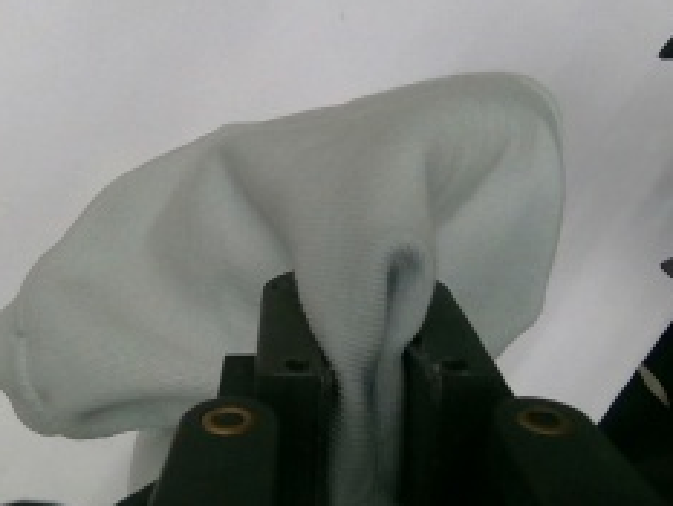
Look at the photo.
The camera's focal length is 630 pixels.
**Question:** need distance the cloth at (310,229) to pixel (252,206)
**Answer:** approximately 3.7 centimetres

**Question:** need distance pixel (27,255) to pixel (619,143)
**Answer:** approximately 37.1 centimetres

**Question:** need distance pixel (272,151) to pixel (414,383)
**Answer:** approximately 5.9 centimetres

**Question:** need distance pixel (322,328) to pixel (573,56)
**Answer:** approximately 37.8 centimetres

**Question:** Where along the depth axis is the cloth at (310,229), counting from the camera?
**Answer:** approximately 9.9 centimetres

**Question:** Let me know the depth of pixel (27,255).
**Answer:** approximately 36.5 centimetres

